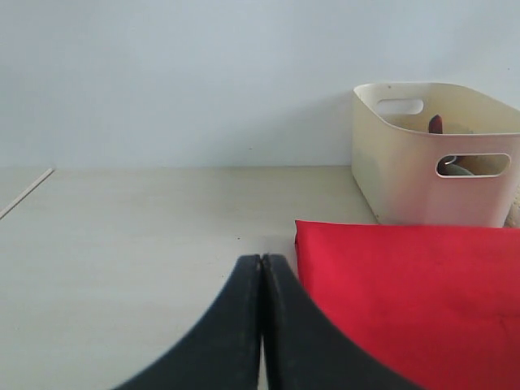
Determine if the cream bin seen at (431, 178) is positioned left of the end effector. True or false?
False.

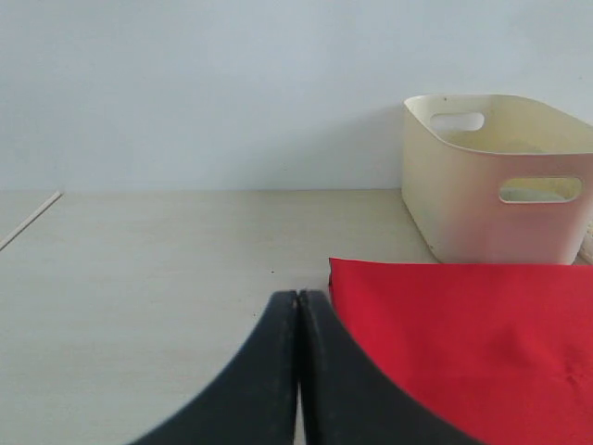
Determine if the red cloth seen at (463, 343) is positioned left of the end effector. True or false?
False.

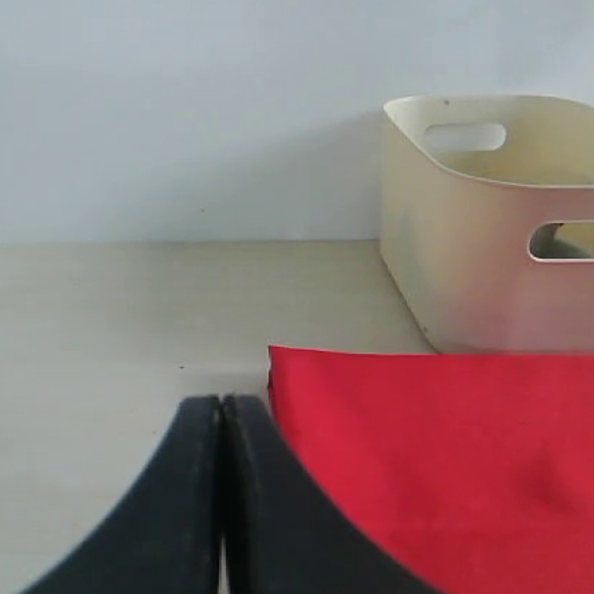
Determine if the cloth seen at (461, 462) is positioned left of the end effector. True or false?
False.

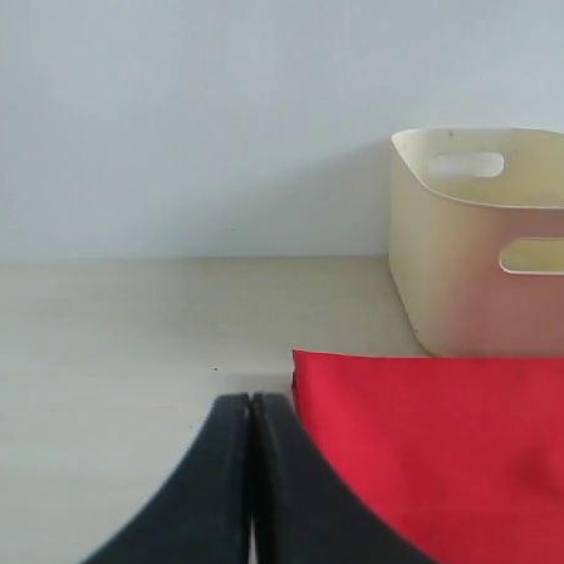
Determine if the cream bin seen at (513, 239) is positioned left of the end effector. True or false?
False.

